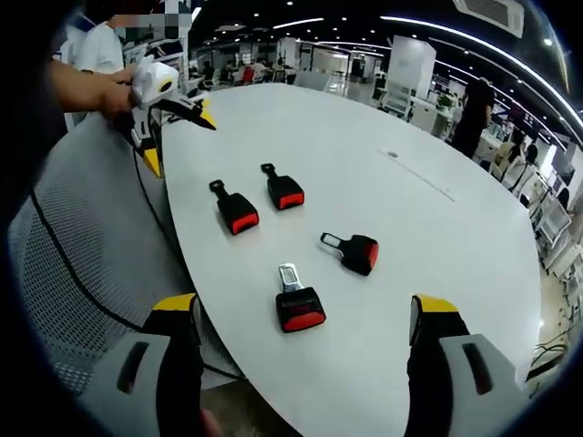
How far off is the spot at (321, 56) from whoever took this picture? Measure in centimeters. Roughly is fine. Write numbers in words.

Three hundred fifty-six centimetres.

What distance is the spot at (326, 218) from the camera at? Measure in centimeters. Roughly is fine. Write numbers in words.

Thirty-four centimetres.

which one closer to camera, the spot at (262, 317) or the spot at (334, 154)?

The spot at (262, 317).

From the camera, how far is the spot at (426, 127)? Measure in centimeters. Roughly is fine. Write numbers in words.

Two hundred forty-eight centimetres.

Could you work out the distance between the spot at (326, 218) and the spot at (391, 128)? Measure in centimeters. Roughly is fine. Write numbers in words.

Seventy-eight centimetres.

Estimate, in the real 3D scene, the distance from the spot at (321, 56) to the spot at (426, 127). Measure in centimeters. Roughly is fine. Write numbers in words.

Three hundred sixteen centimetres.

